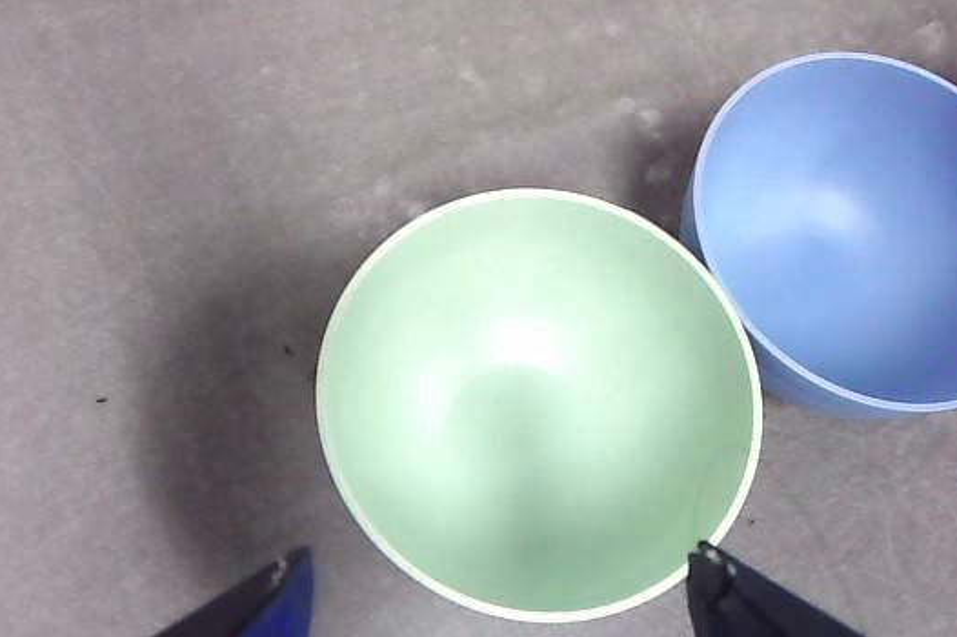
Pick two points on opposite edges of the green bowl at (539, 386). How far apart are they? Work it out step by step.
Real span: about 15.0 cm
Opposite edges: (388, 556), (689, 254)
Span in the image = sqrt((689 - 388)^2 + (556 - 254)^2) = 426 px
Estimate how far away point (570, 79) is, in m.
0.405
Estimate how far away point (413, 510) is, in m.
0.299
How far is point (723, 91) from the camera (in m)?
0.414
